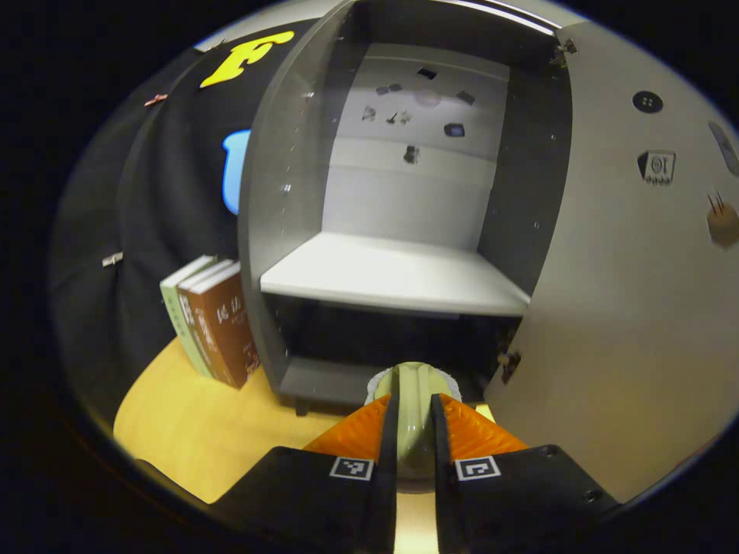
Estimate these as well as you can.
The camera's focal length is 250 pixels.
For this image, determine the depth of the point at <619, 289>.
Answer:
5.1 inches
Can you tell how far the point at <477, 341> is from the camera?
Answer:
16.1 inches
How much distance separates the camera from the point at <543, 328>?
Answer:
9.2 inches
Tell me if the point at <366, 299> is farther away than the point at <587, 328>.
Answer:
yep
